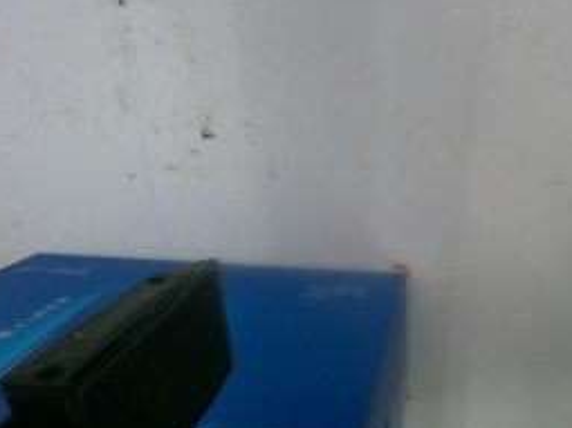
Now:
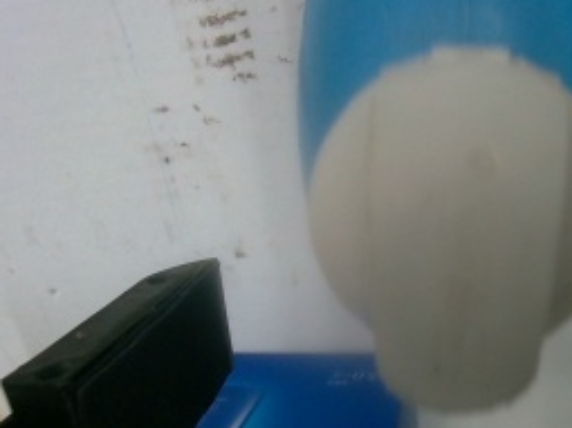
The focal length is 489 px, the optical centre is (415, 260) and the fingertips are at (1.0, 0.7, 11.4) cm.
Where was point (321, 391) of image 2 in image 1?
[298, 307]
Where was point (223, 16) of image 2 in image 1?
out of view
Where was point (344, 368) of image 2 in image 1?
[326, 282]
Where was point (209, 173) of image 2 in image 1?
[174, 23]
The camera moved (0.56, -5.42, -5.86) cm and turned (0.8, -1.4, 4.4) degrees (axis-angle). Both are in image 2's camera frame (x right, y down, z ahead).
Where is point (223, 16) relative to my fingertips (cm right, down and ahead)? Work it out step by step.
Same point in image 1: out of view, so can't triangulate
Depth by eye ≈ 28.0 cm
Right of the camera ≈ -11.1 cm
Down from the camera ≈ -14.1 cm
Offset = (right, down, depth) - fingertips = (-11.1, -14.1, 28.0) - (1.0, 0.7, 11.4) = (-12.1, -14.8, 16.6) cm
Between the fingers? no
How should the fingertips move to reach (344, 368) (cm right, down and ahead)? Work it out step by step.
Same point in image 1: (326, 282)
Lens distortion: small
With the camera's turn undone = (326, 282) rotated by (-0.8, 1.4, -4.4) degrees = (340, 295)
Parallax in y = 295 - 368 = -73 px
Pixels from centre = 295 - 260 = 35 px
Depth = (focal length * move down - pixels from centre * move ahead) / parallax = (489 * (-5.42) - 35 * (-5.86)) / (-73) = (-2650.38 - (-205.1)) / (-73) = -2445.28 / (-73) = 33.5 cm
Right of the camera = (x - centre x) * depth / focal length = (344 - 415) * 33.5 / 489 = -4.9 cm
Down from the camera = (y - centre y) * depth / focal length = (368 - 260) * 33.5 / 489 = 7.4 cm
Offset = (right, down, depth) - fingertips = (-4.9, 7.4, 33.5) - (1.0, 0.7, 11.4) = (-5.9, 6.7, 22.1) cm
Between the fingers? no
